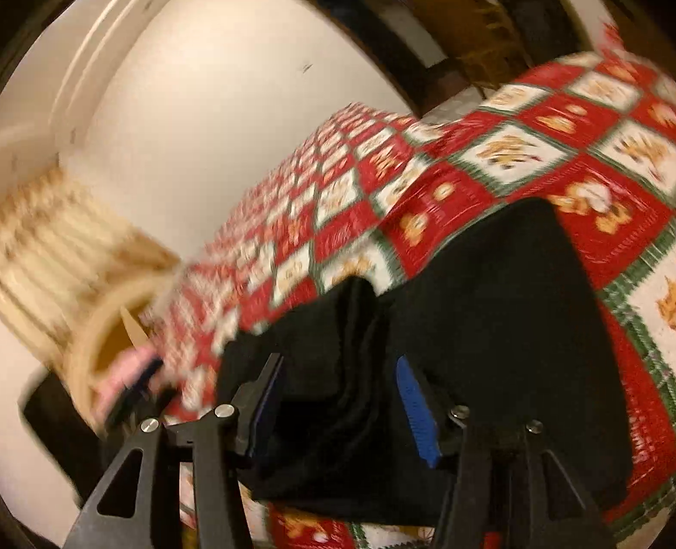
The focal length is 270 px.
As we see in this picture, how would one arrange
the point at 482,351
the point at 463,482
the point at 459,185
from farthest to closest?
the point at 459,185 > the point at 482,351 > the point at 463,482

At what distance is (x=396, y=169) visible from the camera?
329 millimetres

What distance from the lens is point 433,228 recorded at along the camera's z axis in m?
0.195

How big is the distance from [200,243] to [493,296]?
261.0 cm

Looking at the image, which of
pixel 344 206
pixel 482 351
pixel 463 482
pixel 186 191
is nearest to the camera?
pixel 463 482

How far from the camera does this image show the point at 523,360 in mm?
89

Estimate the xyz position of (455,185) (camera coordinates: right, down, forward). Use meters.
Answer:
(0.096, -0.075, 0.195)

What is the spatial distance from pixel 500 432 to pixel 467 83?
311.9cm

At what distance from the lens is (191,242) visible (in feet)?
7.455

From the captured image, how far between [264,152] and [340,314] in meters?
2.233

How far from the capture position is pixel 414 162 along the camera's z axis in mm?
285

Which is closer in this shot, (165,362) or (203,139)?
(165,362)

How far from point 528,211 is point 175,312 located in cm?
136.6

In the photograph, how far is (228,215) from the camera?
224.0cm

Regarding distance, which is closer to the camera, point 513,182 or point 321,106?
point 513,182

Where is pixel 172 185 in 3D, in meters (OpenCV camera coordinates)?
(-1.502, -0.833, 1.977)

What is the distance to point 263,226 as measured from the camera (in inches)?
26.19

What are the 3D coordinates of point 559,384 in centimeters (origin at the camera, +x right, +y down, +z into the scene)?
(9.0, 4.2, 7.2)

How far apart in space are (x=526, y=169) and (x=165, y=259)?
2427 millimetres

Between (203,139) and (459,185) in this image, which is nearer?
(459,185)

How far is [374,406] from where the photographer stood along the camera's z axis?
13.4 cm

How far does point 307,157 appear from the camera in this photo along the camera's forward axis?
2.708 ft

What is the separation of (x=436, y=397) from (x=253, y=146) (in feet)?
7.687
